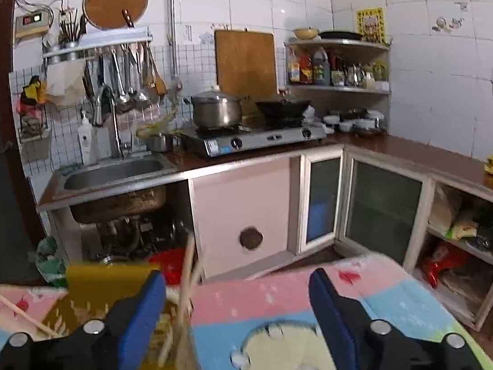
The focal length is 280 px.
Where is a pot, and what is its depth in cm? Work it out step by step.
Pixel: (216, 108)
Edges: (193, 119), (241, 99)
Span in pixels = √((241 − 193)² + (119 − 99)²) = 52 px
True span ≈ 25.0 cm
Distance from the camera = focal length × true span ÷ span in pixels = 280 × 25.0 ÷ 52 = 134.6 cm
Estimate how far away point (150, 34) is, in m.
1.26
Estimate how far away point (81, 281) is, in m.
0.24
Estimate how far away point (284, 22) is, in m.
1.67
